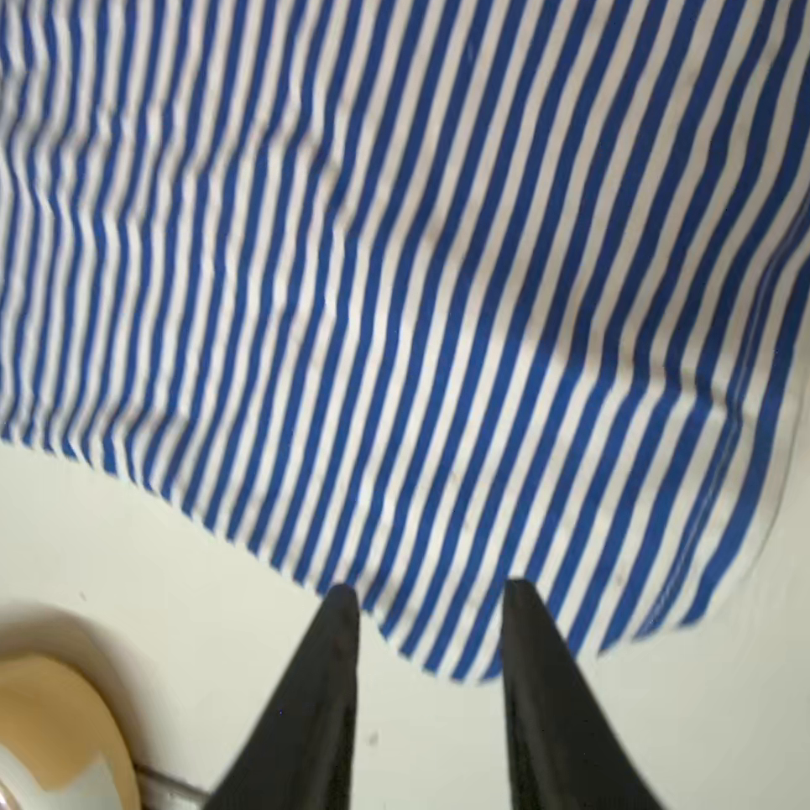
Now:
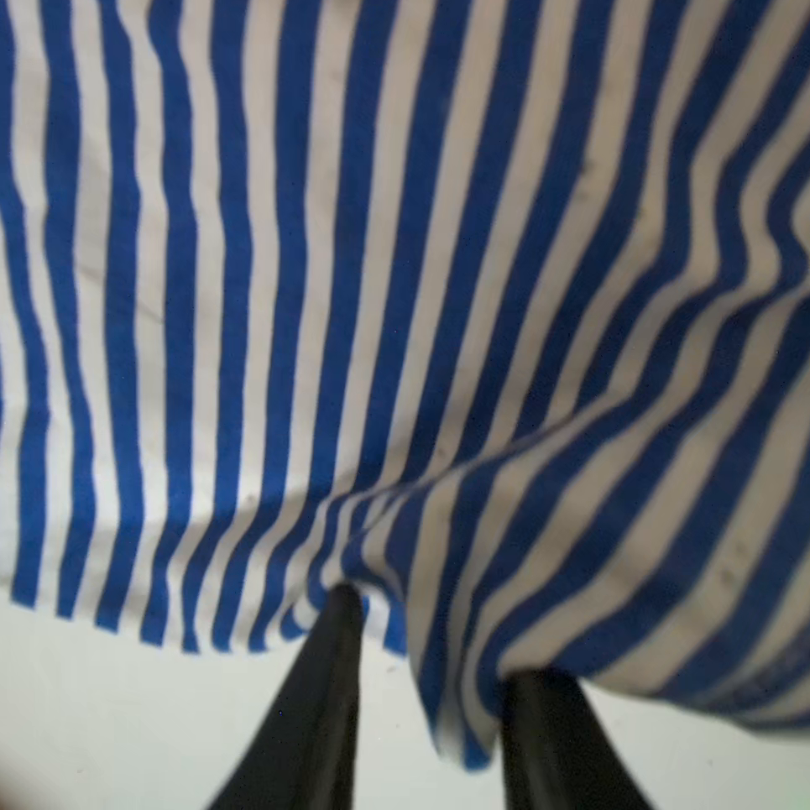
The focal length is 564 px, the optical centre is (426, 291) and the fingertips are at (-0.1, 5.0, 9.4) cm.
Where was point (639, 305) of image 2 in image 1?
[565, 400]
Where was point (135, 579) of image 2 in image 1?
[272, 525]
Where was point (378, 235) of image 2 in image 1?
[434, 338]
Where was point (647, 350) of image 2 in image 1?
[573, 432]
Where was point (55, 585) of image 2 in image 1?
[227, 520]
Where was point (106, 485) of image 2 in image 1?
[267, 464]
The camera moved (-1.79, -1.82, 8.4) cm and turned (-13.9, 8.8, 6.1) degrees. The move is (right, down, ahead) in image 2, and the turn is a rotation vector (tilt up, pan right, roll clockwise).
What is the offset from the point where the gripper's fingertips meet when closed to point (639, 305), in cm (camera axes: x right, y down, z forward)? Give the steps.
In image 1: (565, 400)
Lens distortion: small
With the camera's turn undone = (565, 400) rotated by (13.9, -8.8, -6.1) degrees = (477, 251)
Disparity in x = 477 - 639 = -162 px
Pixels from centre = 477 - 426 = 51 px
Depth = (focal length * move right - pixels from centre * move ahead) / disparity = (564 * (-1.79) - 51 * 8.4) / (-162) = (-1009.56 - 428.4) / (-162) = -1437.96 / (-162) = 8.9 cm
Right of the camera = (x - centre x) * depth / focal length = (639 - 426) * 8.9 / 564 = 3.4 cm
Down from the camera = (y - centre y) * depth / focal length = (305 - 291) * 8.9 / 564 = 0.2 cm
Offset = (right, down, depth) - fingertips = (3.4, 0.2, 8.9) - (-0.1, 5.0, 9.4) = (3.5, -4.8, -0.5) cm
Would closing now pinch that exact spot? no
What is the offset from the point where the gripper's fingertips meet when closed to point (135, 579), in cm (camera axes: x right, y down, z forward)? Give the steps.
In image 1: (272, 525)
Lens distortion: small
With the camera's turn undone = (272, 525) rotated by (13.9, -8.8, -6.1) degrees = (208, 403)
Disparity in y = 403 - 579 = -176 px
Pixels from centre = 403 - 291 = 112 px
Depth = (focal length * move down - pixels from centre * move ahead) / disparity = (564 * (-1.82) - 112 * 8.4) / (-176) = (-1026.48 - 940.8) / (-176) = -1967.28 / (-176) = 11.2 cm
Right of the camera: about -5.8 cm
Down from the camera: about 5.4 cm
Offset = (right, down, depth) - fingertips = (-5.8, 5.4, 11.2) - (-0.1, 5.0, 9.4) = (-5.7, 0.4, 1.8) cm
Would closing now pinch that exact spot? no
